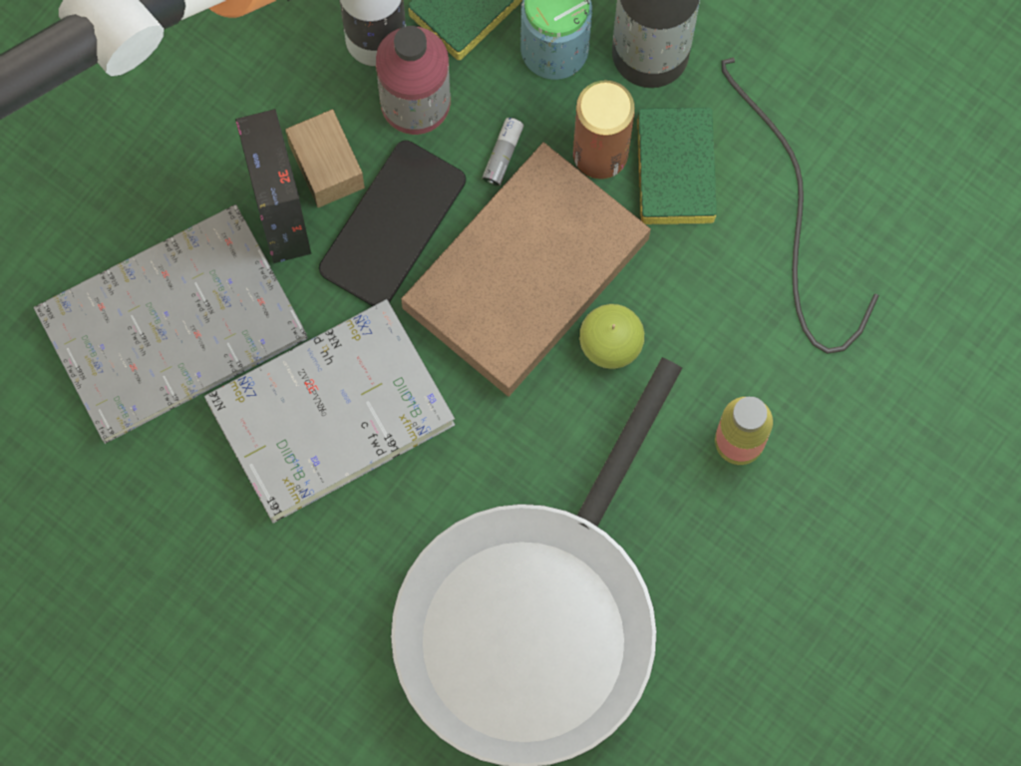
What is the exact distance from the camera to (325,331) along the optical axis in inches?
99.74

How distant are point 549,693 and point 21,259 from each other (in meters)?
0.655

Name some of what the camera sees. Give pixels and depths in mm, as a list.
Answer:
- box (273, 186): 2392 mm
- block (325, 158): 2530 mm

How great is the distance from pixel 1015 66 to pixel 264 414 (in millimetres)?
808

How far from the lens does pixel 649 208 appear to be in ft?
8.322

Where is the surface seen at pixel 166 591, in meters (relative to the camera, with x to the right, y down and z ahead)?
(-0.320, 0.194, 2.470)

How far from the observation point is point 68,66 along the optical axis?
2.157 metres

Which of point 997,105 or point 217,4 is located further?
point 997,105

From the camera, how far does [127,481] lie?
8.189ft

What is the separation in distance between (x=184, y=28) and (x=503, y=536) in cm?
59.7

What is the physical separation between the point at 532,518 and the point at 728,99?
46.6cm

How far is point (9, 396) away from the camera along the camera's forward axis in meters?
2.516

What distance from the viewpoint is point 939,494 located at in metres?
2.496

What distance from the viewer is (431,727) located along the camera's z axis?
94.26 inches

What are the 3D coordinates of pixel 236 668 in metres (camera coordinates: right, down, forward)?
(-0.252, 0.263, 2.452)

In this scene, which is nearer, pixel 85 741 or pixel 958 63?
pixel 85 741

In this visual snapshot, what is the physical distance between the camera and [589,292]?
250.9 centimetres
